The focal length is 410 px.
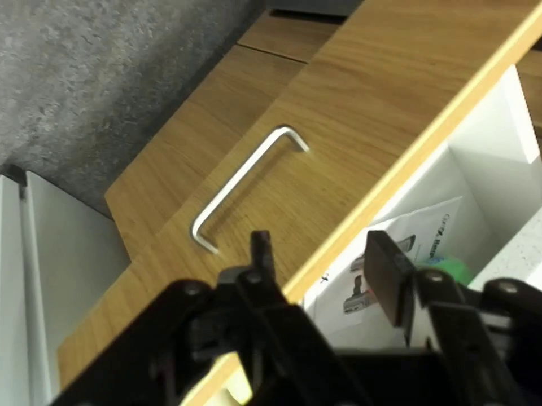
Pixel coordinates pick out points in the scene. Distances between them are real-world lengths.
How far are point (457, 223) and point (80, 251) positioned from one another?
647 mm

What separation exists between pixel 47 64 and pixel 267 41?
1.588ft

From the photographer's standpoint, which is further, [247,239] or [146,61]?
[146,61]

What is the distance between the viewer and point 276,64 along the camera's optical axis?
0.777 m

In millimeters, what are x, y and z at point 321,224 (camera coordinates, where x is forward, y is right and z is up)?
(264, 31, -13)

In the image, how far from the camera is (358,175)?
26.6cm

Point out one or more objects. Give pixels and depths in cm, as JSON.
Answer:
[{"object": "printed sheet", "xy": [419, 225], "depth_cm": 49.4}]

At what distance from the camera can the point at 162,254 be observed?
1.132 feet

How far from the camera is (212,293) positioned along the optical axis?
0.402 ft

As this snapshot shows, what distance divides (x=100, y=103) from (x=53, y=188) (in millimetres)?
232

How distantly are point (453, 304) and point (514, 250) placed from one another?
275mm

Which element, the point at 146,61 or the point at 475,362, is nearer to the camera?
the point at 475,362

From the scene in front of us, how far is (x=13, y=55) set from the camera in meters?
0.840

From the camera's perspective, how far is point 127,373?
0.086m

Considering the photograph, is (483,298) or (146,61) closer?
(483,298)

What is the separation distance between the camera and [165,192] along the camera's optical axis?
764 millimetres

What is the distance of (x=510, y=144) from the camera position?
15.09 inches

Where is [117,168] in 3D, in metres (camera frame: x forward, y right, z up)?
(1.039, -0.395, 0.090)
